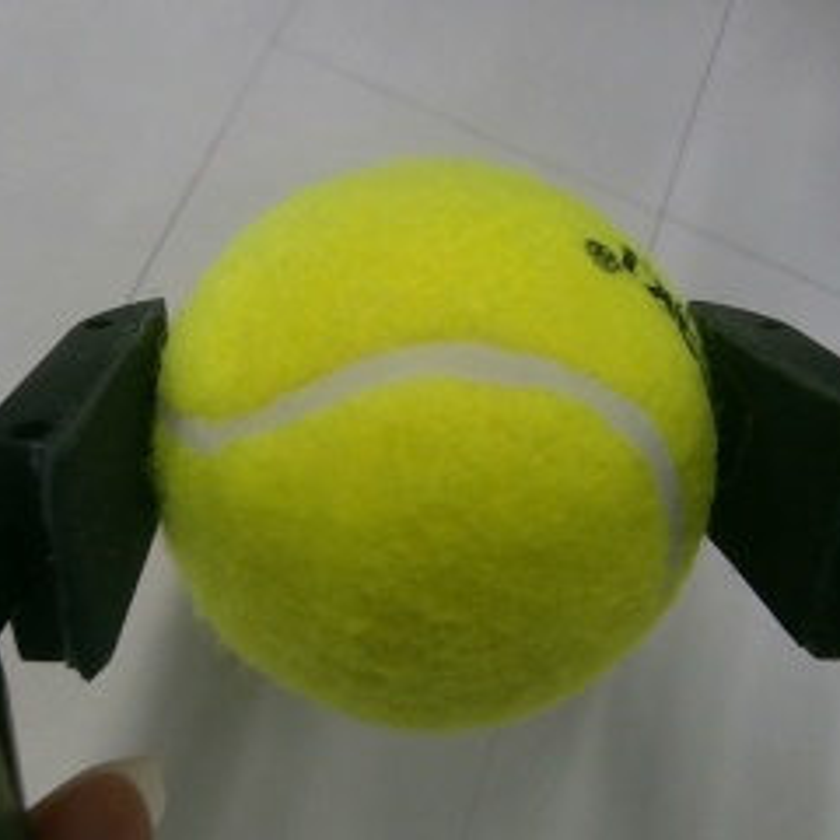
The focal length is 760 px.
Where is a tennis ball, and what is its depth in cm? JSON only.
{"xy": [432, 439], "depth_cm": 7.6}
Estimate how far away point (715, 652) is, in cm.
14.2
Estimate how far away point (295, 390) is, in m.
0.080
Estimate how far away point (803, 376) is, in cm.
8.7
